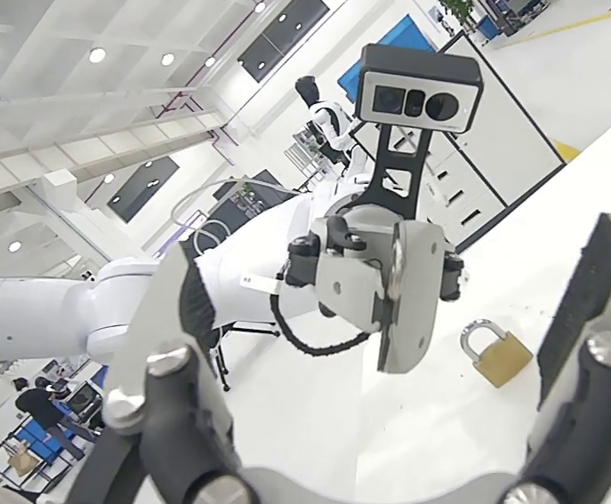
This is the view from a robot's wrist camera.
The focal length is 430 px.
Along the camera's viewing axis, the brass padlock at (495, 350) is 0.351 m out.
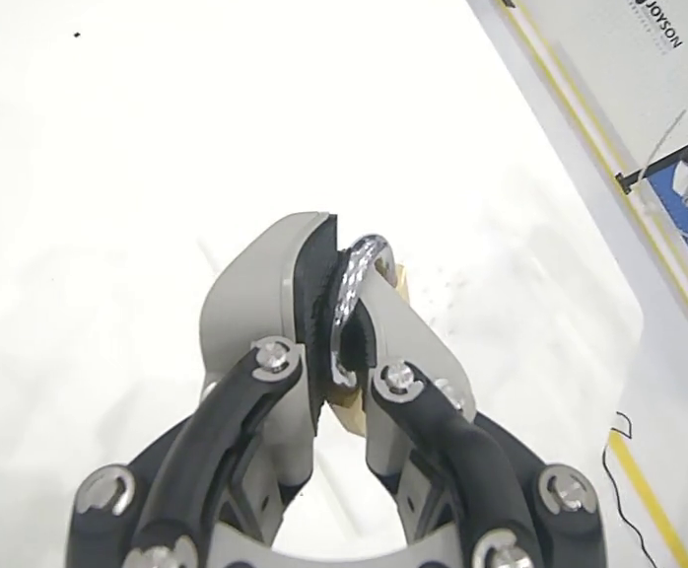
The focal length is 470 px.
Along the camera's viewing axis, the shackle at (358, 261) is 0.123 m out.
